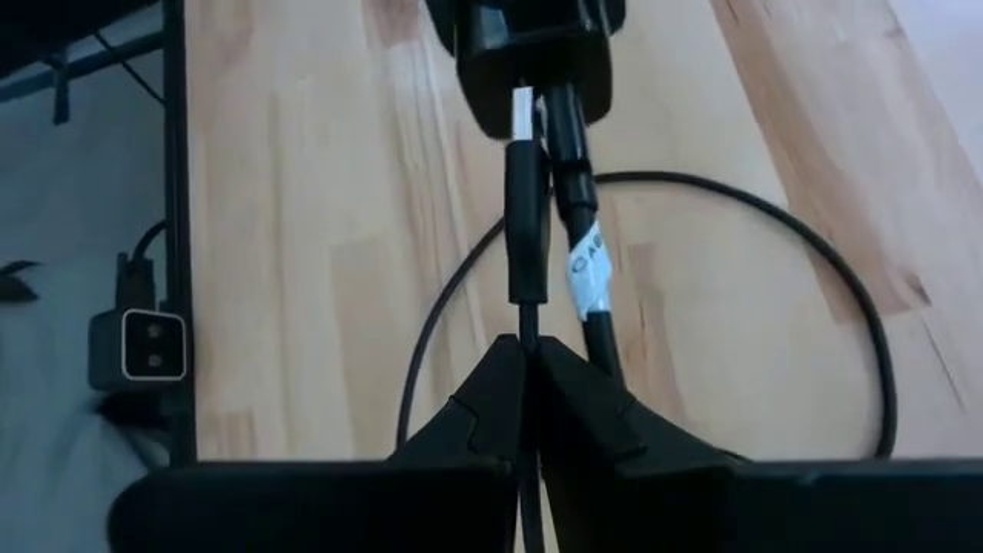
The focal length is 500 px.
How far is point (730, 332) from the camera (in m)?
0.271
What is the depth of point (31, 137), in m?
1.610
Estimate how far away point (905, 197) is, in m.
0.268
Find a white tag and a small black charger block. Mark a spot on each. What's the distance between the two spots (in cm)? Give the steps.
White tag: pixel (589, 261), depth ≈ 9.3 cm
Small black charger block: pixel (139, 337), depth ≈ 29.8 cm
Gap across the image ≈ 23.3 cm
Depth gap = 29.8 - 9.3 = 20.5 cm
Distance = sqrt(gap across the image^2 + depth gap^2) = sqrt(23.3^2 + 20.5^2) = 31.0 cm
